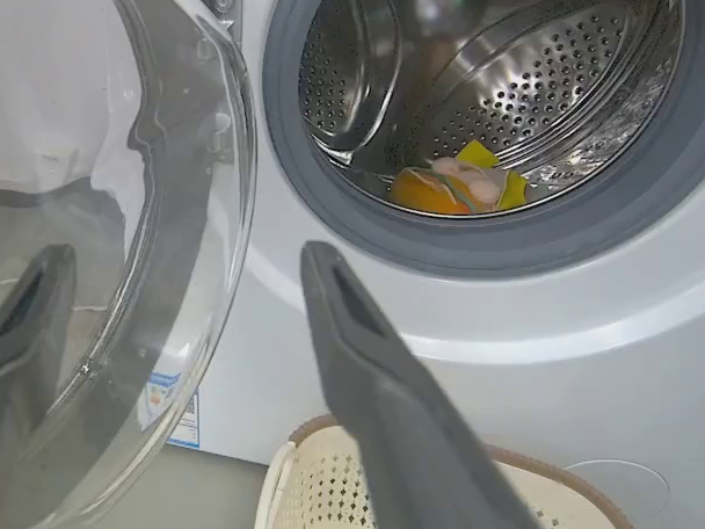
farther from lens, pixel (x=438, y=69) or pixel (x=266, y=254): Pixel (x=438, y=69).
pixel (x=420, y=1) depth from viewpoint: 767 millimeters.
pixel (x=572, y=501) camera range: 590 millimeters.
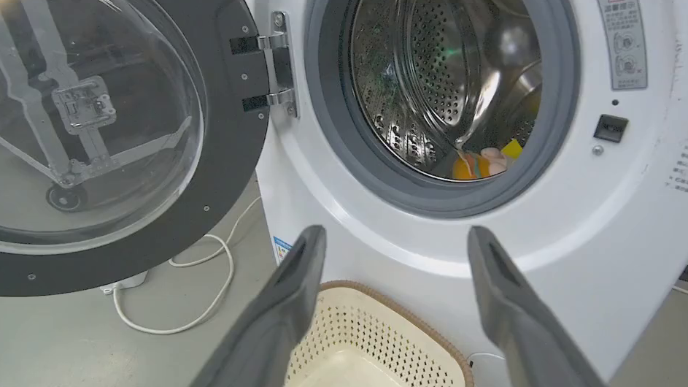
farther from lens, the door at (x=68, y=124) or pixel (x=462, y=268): Pixel (x=462, y=268).
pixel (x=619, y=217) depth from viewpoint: 295 millimeters.
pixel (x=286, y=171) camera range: 612 millimeters.
